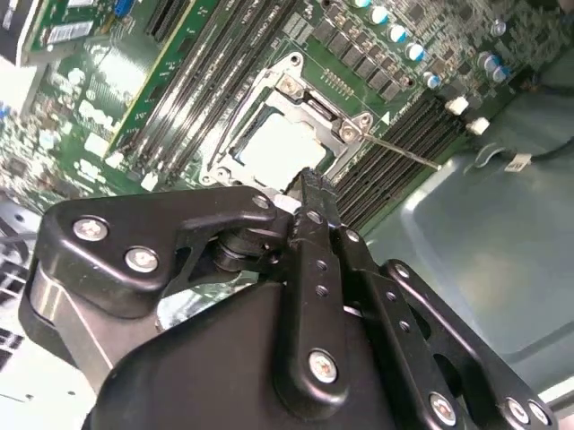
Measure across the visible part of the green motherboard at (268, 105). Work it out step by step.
True span ≈ 28.3 cm
Edge pixels: (32, 105), (503, 105)
Span in the image = 503 − 32 = 471 px
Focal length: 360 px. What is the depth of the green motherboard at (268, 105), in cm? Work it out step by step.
Depth = focal length × true span ÷ span in the image = 360 × 28.3 ÷ 471 = 21.6 cm
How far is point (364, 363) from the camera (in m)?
0.077
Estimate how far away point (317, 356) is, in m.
0.064
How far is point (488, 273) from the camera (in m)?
0.174
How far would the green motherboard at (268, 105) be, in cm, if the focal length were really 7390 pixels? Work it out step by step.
Depth = focal length × true span ÷ span in the image = 7390 × 28.3 ÷ 471 = 444.0 cm
